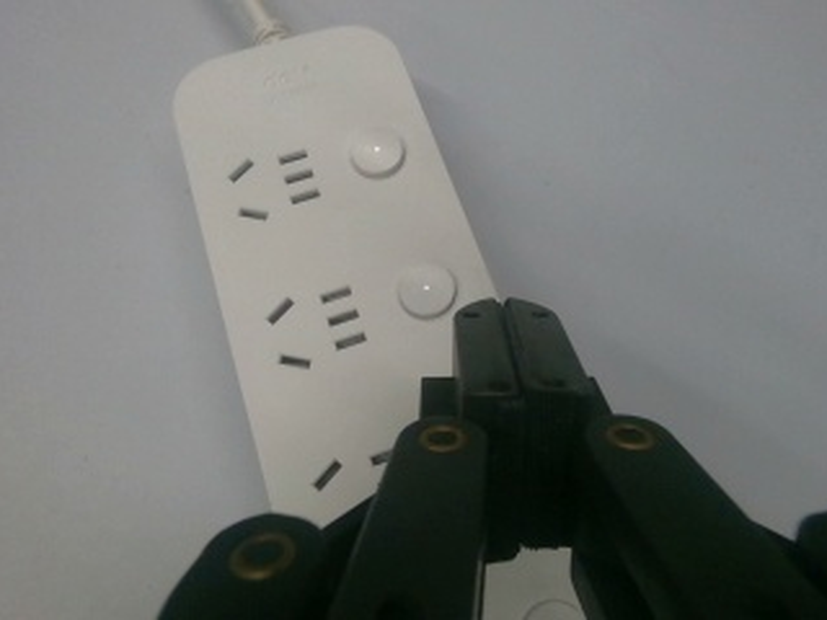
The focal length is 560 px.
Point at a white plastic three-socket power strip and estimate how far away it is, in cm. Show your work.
Location: (345, 257)
Edges: (221, 303), (471, 238)
Size in the image = √((471 − 221)² + (303 − 238)²) = 258 px
Actual size ≈ 6.5 cm
Distance = focal length × actual size / size in the image = 560 × 6.5 / 258 = 14.1 cm
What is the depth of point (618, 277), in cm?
17.7
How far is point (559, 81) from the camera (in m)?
0.198
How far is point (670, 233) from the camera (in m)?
0.182
